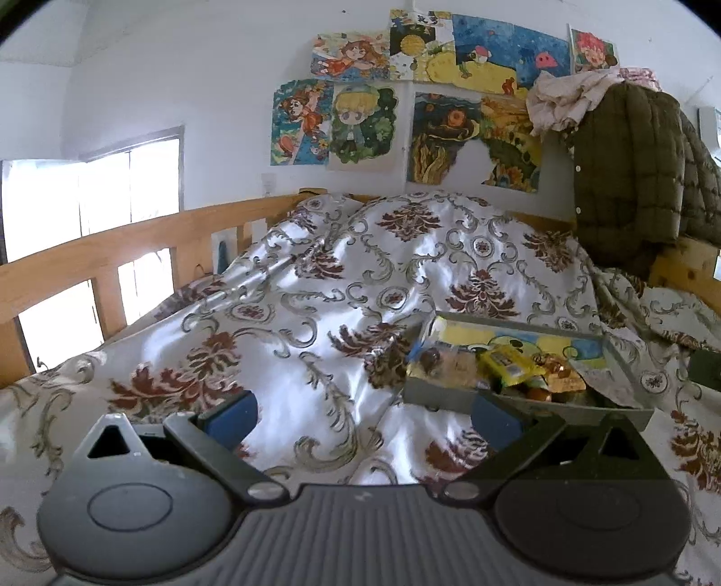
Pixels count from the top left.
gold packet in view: Y
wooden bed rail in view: Y
